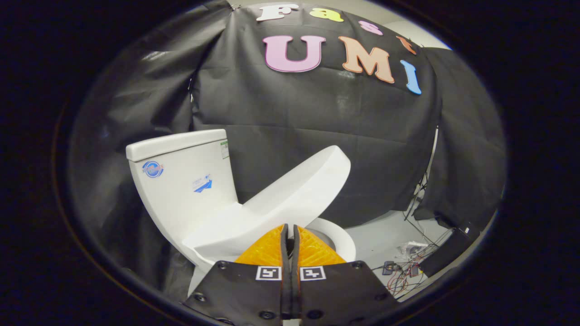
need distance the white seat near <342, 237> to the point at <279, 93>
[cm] 68.4
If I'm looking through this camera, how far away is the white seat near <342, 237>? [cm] 32.8
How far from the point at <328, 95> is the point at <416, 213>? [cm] 117.1
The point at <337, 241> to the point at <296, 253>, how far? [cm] 29.3
